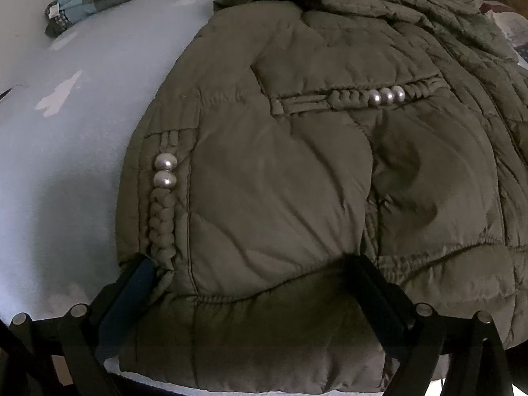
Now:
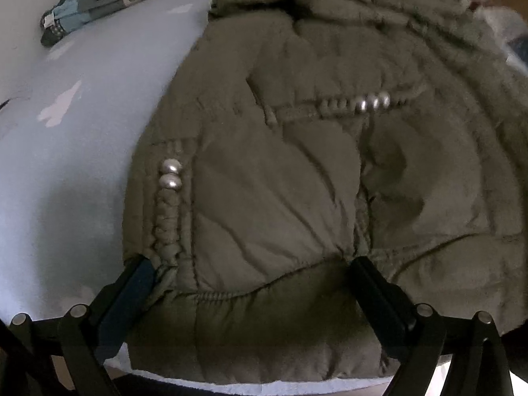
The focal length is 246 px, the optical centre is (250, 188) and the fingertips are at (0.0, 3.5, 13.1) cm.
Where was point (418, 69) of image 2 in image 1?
[433, 65]
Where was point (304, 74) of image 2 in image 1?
[314, 64]
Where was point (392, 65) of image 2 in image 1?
[406, 59]
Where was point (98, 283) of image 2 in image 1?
[90, 281]
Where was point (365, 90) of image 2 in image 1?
[378, 84]
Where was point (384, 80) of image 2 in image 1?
[398, 73]
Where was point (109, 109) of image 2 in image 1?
[107, 99]
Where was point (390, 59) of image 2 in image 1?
[404, 53]
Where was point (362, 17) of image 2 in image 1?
[373, 10]
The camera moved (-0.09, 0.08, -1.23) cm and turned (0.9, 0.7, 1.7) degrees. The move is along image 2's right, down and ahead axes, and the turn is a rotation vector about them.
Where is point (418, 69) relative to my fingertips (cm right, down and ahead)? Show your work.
Match in image 1: (433, 65)
Lens distortion: too large to triangulate
Depth by eye ≈ 14.9 cm
Right of the camera ≈ 13.8 cm
Down from the camera ≈ -9.8 cm
Offset = (right, down, depth) − fingertips = (13.8, -9.8, 14.9) − (0.0, 3.5, 13.1) = (13.8, -13.3, 1.8) cm
Between the fingers? no
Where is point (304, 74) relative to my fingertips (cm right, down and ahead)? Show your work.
Match in image 1: (314, 64)
Lens distortion: too large to triangulate
Depth by eye ≈ 15.4 cm
Right of the camera ≈ 3.7 cm
Down from the camera ≈ -7.9 cm
Offset = (right, down, depth) − fingertips = (3.7, -7.9, 15.4) − (0.0, 3.5, 13.1) = (3.7, -11.4, 2.3) cm
Between the fingers? no
